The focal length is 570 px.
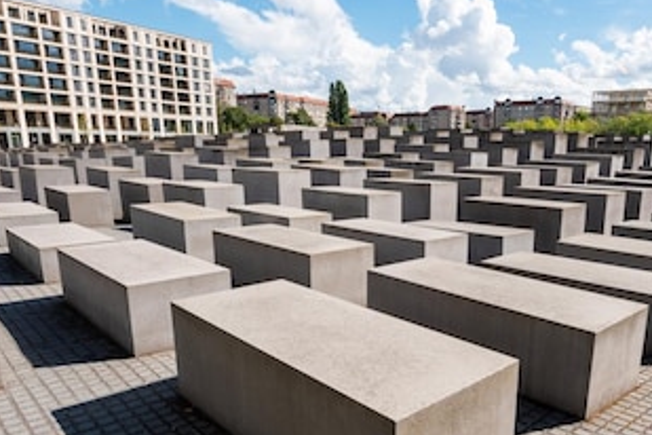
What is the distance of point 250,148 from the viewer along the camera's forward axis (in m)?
36.0

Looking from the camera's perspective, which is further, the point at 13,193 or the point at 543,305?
the point at 13,193

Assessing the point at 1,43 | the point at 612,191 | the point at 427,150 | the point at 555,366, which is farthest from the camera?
the point at 1,43

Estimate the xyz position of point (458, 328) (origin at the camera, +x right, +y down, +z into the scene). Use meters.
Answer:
(1.86, 1.54, 7.64)

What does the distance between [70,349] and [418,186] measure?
1066cm

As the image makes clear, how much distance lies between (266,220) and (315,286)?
5.00 m

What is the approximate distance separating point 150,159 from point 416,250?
742 inches

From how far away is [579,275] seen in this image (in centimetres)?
878

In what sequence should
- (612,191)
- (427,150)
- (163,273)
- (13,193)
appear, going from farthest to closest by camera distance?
(427,150) → (13,193) → (612,191) → (163,273)

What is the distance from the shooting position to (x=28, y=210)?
17439mm

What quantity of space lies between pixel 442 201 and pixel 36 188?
14933 mm

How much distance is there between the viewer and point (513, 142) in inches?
1462

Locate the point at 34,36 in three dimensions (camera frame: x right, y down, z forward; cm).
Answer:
(-3852, -2391, 8844)

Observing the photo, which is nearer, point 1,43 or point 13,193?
point 13,193

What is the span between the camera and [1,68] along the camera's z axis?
85.3m

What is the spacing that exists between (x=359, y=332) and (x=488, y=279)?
3321 mm

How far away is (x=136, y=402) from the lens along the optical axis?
23.9 feet

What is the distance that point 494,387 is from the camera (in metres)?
4.84

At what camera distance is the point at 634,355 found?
6.96m

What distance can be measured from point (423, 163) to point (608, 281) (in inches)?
692

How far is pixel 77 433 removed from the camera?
662 cm

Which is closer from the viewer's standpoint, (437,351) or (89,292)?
(437,351)

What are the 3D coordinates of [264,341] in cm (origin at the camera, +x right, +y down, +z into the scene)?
(-56, 124, 572)
